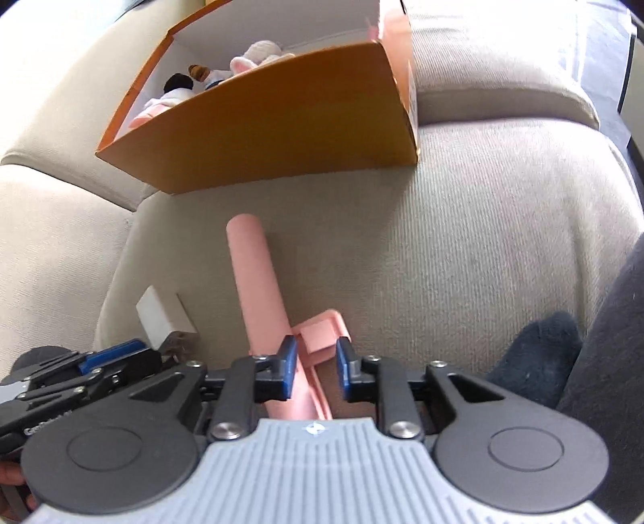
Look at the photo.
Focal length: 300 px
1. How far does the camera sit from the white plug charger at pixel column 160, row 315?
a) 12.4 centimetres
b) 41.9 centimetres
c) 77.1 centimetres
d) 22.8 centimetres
d
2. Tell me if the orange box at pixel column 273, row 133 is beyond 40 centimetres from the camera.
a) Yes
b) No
b
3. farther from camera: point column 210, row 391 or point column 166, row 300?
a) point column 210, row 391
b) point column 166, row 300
b
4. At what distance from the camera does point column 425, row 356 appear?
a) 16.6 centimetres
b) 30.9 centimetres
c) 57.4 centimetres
a
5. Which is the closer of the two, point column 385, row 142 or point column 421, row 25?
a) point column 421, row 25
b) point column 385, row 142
b
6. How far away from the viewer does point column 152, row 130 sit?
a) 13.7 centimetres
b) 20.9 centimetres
b
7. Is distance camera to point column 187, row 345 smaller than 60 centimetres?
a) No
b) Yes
b
